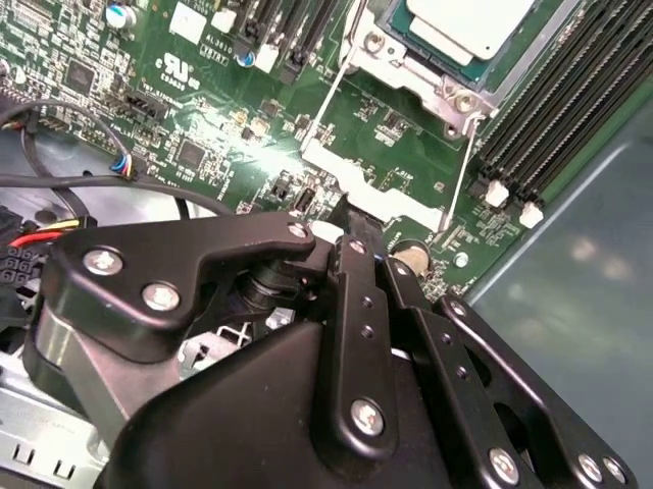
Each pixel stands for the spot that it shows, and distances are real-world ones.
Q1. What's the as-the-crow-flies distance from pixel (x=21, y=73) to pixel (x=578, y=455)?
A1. Just about 24.7 cm.

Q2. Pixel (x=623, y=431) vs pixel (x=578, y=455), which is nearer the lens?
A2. Closer: pixel (x=578, y=455)

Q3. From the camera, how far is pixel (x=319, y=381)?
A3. Maybe 7.4 cm.

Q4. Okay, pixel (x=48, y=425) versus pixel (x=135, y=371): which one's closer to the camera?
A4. The nearer one is pixel (x=135, y=371).

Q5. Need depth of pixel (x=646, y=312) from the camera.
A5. I'd estimate 20.6 cm.

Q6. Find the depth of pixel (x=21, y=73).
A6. 18.2 cm.

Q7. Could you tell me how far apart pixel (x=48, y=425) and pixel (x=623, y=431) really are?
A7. Looks like 31.6 cm.

